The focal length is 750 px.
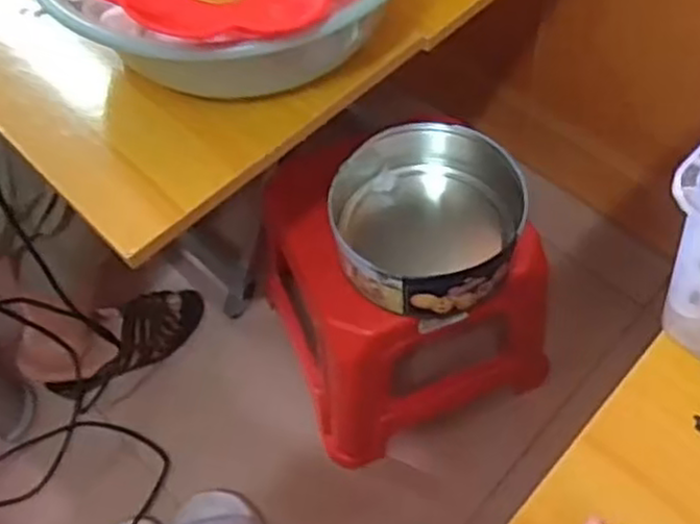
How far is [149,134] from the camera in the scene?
0.60 meters

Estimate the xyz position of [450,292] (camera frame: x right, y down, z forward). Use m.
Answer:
(0.095, 0.028, 0.710)

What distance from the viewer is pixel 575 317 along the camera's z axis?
3.171 ft

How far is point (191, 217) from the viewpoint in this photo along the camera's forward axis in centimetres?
54.6

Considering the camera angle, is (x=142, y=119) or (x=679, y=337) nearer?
(x=679, y=337)

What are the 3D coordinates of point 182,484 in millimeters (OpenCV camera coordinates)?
(-204, 271, 948)

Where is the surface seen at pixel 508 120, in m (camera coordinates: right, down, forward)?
(0.232, -0.208, 1.081)

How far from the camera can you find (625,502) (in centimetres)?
41.0

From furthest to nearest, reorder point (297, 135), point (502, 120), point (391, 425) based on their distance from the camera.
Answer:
point (502, 120) > point (391, 425) > point (297, 135)

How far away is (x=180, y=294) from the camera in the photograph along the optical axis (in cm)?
106.9

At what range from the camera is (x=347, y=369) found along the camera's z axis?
2.571 ft

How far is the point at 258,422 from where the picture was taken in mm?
999

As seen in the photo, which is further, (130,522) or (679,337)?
(130,522)

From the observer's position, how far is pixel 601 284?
0.96 m

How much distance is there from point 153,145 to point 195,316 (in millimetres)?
510

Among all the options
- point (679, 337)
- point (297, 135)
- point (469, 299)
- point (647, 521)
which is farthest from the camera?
point (469, 299)

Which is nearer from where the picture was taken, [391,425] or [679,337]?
[679,337]

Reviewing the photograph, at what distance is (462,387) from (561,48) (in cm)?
44.2

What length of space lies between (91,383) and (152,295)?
5.73 inches

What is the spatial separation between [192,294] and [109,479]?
0.27 m

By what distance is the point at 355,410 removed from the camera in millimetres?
845

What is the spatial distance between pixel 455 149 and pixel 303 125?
20.4cm

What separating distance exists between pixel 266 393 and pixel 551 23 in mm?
606
